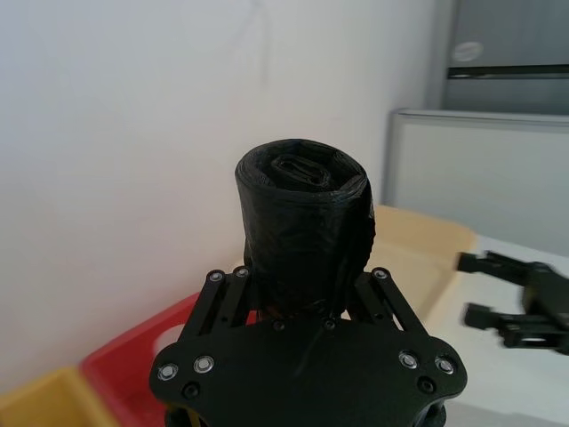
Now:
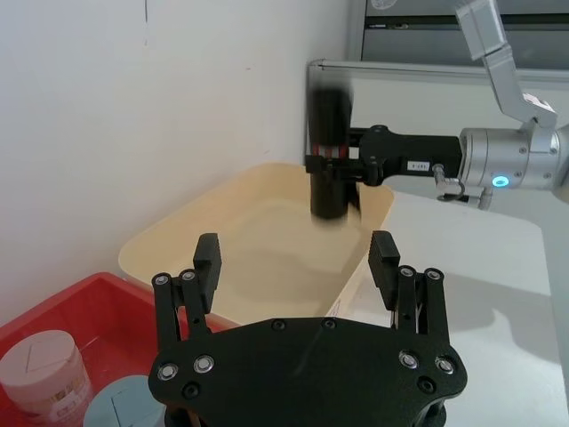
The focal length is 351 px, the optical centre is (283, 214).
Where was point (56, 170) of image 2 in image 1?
[193, 204]
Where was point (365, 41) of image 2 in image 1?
[448, 90]
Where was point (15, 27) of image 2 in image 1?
[183, 102]
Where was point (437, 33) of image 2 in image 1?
[523, 82]
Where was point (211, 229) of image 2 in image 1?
hidden
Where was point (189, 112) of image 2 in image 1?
hidden
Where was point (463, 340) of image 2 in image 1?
[551, 387]
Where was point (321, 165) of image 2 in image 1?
moved
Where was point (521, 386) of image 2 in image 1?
out of view
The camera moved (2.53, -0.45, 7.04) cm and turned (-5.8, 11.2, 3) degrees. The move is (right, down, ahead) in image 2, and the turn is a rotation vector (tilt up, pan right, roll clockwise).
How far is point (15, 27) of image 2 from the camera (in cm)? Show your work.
Same point in image 1: (183, 102)
Lens distortion: small
Corrected for the turn = (183, 102) rotated by (5.8, -11.2, -3) degrees = (90, 58)
Shift in x = 90 − 15 = 75 px
Pixels from centre = 90 − 283 = -193 px
Depth = (focal length × move right − pixels from centre × move ahead) / shift = (351 × 2.53 − (-193) × 7.04) / 75 = (888.03 − (-1358.72)) / 75 = 2246.75 / 75 = 30.0 cm
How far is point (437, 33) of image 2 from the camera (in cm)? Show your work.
Same point in image 1: (523, 82)
Lens distortion: small
Corrected for the turn = (523, 82) rotated by (5.8, -11.2, -3) degrees = (434, 46)
Shift in y = 46 − 33 = 13 px
Pixels from centre = 46 − 214 = -168 px
Depth = (focal length × move down − pixels from centre × move ahead) / shift = (351 × (-0.45) − (-168) × 7.04) / 13 = (-157.95 − (-1182.72)) / 13 = 1024.77 / 13 = 78.8 cm
